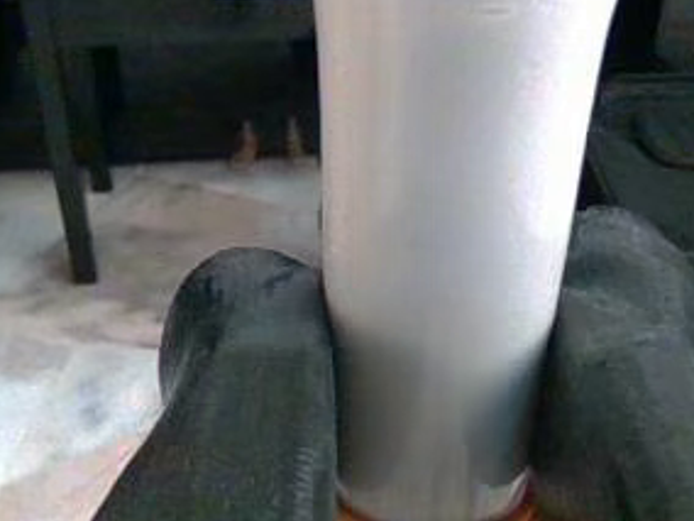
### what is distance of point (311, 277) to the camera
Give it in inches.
Around 4 in.

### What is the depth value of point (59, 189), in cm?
I'd estimate 129 cm.

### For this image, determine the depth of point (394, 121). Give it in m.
Approximately 0.07 m.

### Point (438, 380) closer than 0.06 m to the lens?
no

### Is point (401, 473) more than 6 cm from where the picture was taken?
yes

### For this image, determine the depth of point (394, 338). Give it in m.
Roughly 0.08 m.

